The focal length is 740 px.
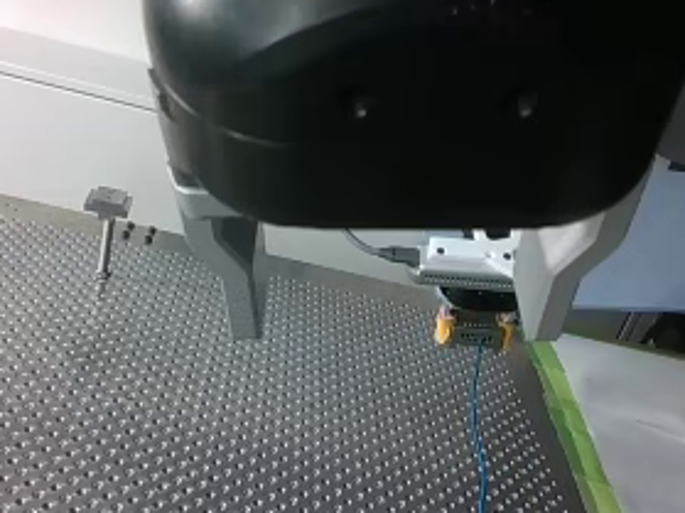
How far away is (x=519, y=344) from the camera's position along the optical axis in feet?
3.33

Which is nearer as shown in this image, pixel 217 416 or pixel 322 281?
pixel 217 416

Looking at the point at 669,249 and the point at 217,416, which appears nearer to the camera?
the point at 217,416

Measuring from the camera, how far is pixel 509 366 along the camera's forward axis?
95.0 cm

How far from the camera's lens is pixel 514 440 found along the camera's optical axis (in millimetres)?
806

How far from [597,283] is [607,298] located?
3.5 cm

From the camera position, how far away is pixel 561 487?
75.3 cm

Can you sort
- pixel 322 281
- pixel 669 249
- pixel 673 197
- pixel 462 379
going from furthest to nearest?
pixel 673 197, pixel 669 249, pixel 322 281, pixel 462 379

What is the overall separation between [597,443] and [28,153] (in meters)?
1.16

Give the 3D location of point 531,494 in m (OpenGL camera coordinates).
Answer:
(0.187, -0.236, -0.732)

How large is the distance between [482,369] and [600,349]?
0.24 meters

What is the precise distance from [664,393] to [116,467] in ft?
2.43

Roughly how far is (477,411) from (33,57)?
3.700 feet

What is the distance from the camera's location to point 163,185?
4.875ft

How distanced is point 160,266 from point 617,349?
0.66 m

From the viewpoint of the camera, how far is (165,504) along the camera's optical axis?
59.5 cm

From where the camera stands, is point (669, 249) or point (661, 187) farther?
point (661, 187)

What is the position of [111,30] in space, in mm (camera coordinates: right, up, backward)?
(-490, 479, -1607)

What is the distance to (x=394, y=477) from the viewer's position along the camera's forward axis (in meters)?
0.70

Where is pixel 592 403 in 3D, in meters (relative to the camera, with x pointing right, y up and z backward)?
(0.314, -0.185, -0.933)

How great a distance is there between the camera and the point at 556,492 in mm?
745

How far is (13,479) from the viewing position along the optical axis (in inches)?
22.76

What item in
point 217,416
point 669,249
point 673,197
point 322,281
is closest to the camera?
point 217,416
